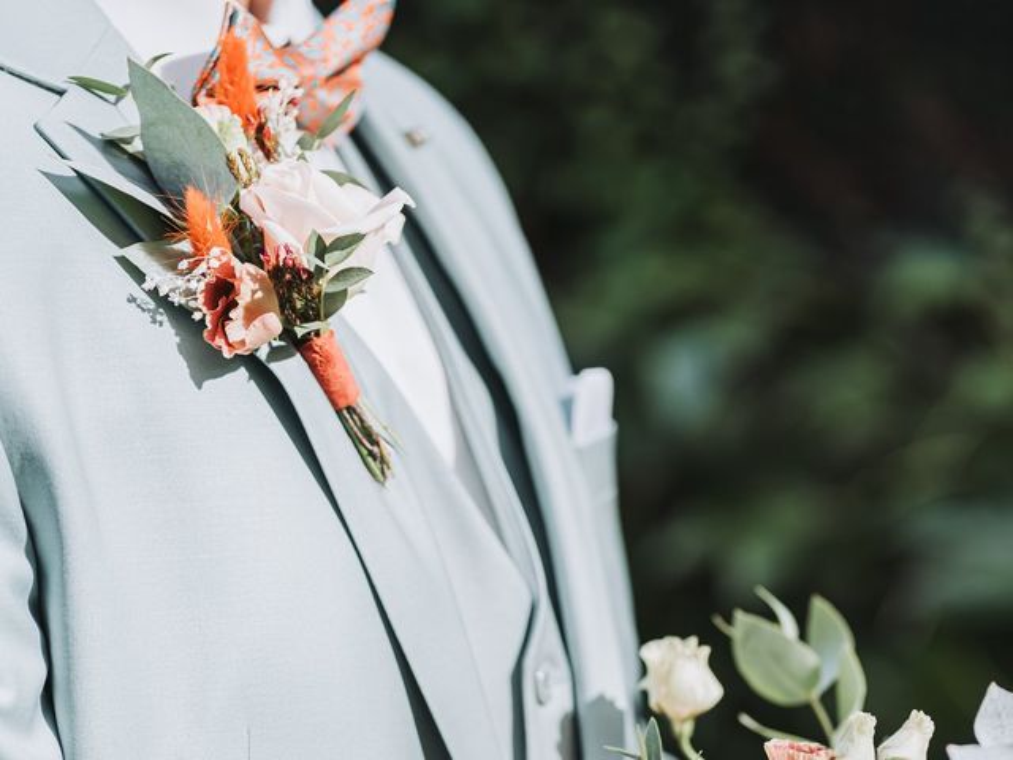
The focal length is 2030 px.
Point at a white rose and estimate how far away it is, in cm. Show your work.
Location: (323, 209)
Edge pixels: (242, 190), (402, 227)
Span in the image = sqrt((402 - 242)**2 + (227 - 190)**2) = 164 px
Physical span ~ 5.0 cm
Depth = focal length * physical span / span in the image = 2030 * 5.0 / 164 = 61.9 cm
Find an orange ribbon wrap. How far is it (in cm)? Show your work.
Location: (331, 369)
Edge pixels: (314, 336), (350, 406)
Span in the image = sqrt((350 - 314)**2 + (406 - 336)**2) = 79 px
Physical span ~ 2.5 cm
Depth = focal length * physical span / span in the image = 2030 * 2.5 / 79 = 64.2 cm
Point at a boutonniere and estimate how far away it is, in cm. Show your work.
Location: (257, 224)
Edge pixels: (149, 62), (390, 471)
Span in the image = sqrt((390 - 149)**2 + (471 - 62)**2) = 475 px
Physical span ~ 14.5 cm
Depth = focal length * physical span / span in the image = 2030 * 14.5 / 475 = 62.0 cm
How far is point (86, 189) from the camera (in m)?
0.608
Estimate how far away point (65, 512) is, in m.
0.586
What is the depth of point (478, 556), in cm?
68.7
